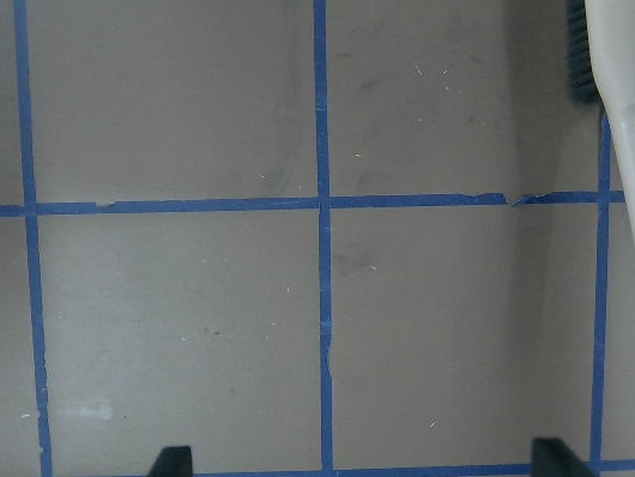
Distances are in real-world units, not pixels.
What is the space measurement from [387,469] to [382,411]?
0.053 metres

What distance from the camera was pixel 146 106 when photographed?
1.497ft

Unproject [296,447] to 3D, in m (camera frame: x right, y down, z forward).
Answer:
(-0.018, 0.183, 0.481)

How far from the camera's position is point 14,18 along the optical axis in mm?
449

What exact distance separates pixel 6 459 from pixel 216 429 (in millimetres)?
185

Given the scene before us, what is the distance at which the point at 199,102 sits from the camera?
1.500ft

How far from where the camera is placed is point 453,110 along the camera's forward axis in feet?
1.519

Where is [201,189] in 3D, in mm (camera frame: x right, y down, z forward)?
(-96, -40, 463)

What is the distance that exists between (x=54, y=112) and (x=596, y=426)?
534 mm

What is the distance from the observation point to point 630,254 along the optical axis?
0.475m

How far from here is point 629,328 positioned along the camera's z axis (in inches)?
18.90

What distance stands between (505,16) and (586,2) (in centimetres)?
6.5

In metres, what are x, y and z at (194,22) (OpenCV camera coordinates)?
(-0.099, -0.174, 0.453)

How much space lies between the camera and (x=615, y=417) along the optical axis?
486mm

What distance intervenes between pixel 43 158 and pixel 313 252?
0.235m

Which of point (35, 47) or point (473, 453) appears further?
point (473, 453)

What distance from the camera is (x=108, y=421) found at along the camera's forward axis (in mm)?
475

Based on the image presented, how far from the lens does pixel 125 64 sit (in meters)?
0.453

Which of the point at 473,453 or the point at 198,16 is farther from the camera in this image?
the point at 473,453

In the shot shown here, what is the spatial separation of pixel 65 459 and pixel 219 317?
0.186m
